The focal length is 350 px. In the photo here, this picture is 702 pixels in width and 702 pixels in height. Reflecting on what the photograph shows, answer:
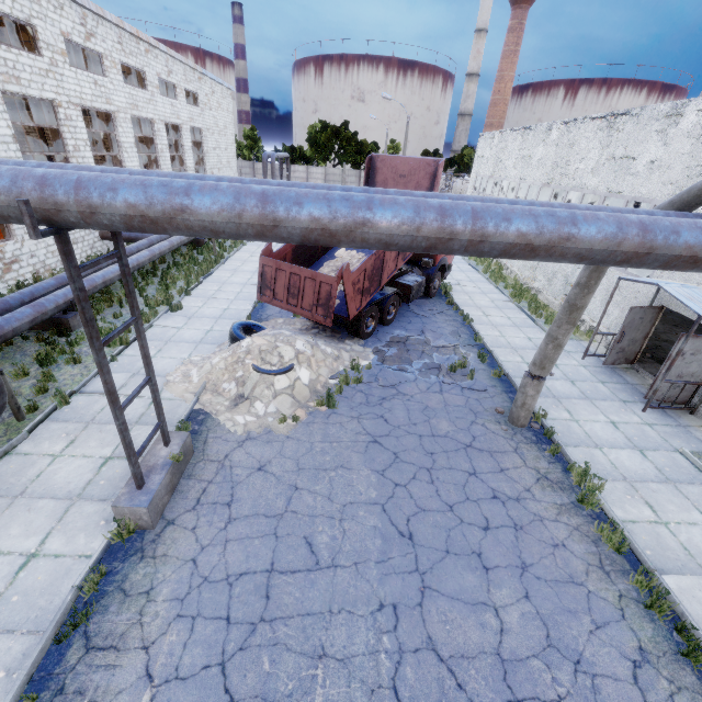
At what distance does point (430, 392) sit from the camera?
10.1 meters

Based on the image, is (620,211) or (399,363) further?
(399,363)

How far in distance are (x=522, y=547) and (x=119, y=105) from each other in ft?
90.1

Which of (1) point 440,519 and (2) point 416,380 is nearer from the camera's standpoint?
(1) point 440,519

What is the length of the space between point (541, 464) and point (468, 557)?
10.4 feet

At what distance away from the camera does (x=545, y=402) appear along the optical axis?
395 inches

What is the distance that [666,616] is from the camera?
209 inches

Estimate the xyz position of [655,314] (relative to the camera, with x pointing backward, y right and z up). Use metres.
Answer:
(-11.30, 9.80, 1.18)

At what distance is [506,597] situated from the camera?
5.40 m

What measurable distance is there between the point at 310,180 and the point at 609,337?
5564 centimetres

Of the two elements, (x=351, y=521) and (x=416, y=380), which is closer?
(x=351, y=521)

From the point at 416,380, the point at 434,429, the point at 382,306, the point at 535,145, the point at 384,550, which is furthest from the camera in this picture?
the point at 535,145

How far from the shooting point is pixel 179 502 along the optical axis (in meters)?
6.40

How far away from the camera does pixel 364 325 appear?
1203 centimetres

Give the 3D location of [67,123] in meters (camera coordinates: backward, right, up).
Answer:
(-16.38, -13.23, 10.62)

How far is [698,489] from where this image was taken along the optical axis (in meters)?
7.57

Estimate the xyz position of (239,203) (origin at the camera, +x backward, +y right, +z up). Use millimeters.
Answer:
(-3605, -1144, 1515)

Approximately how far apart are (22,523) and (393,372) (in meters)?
8.67

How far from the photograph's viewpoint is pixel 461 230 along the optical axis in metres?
3.73

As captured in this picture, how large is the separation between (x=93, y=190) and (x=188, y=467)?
539 cm

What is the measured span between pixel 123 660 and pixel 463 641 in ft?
14.6

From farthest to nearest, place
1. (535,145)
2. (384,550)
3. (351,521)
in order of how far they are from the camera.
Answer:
1. (535,145)
2. (351,521)
3. (384,550)

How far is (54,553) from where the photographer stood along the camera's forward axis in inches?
216
